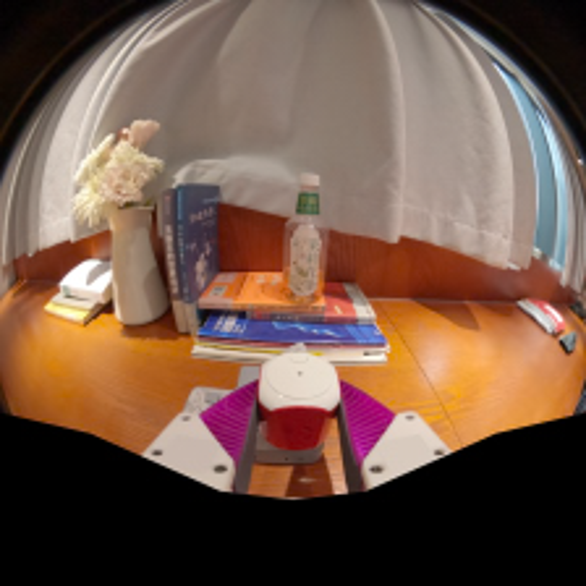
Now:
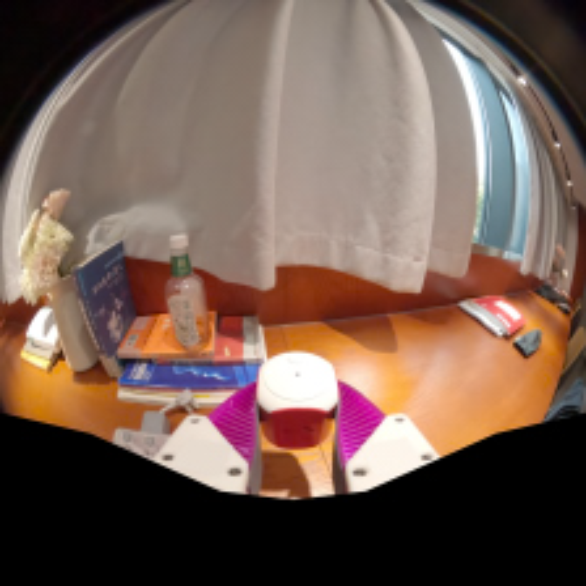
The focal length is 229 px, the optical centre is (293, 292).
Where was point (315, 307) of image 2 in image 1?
[408, 283]
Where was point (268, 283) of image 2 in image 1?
[395, 236]
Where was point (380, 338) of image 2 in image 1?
[464, 318]
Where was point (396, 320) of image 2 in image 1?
[472, 306]
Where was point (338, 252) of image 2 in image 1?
[438, 227]
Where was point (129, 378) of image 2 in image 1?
[214, 330]
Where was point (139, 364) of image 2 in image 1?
[226, 318]
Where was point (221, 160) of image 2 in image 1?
[344, 122]
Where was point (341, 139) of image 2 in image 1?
[437, 129]
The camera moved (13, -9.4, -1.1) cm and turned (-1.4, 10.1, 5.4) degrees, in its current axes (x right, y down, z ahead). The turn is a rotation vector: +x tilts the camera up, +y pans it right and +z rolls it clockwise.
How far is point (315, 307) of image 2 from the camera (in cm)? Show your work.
Same point in image 1: (408, 283)
Lens distortion: too large to triangulate
Depth ≈ 56.0 cm
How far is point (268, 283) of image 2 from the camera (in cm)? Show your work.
Same point in image 1: (395, 236)
Lens distortion: too large to triangulate
Depth ≈ 35.9 cm
